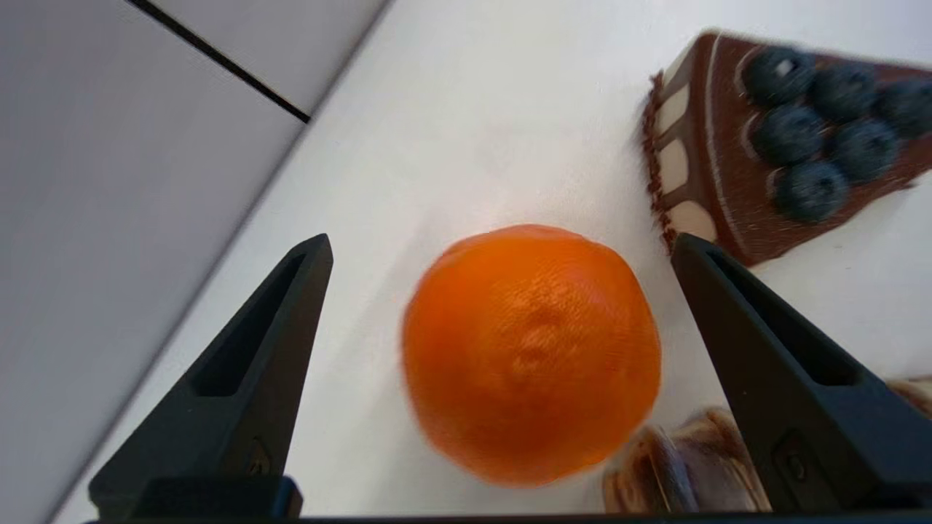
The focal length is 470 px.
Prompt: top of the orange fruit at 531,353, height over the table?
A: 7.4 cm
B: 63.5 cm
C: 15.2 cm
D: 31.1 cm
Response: A

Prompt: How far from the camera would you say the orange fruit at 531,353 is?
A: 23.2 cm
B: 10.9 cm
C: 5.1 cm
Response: B

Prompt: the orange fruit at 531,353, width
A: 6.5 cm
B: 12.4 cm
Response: A

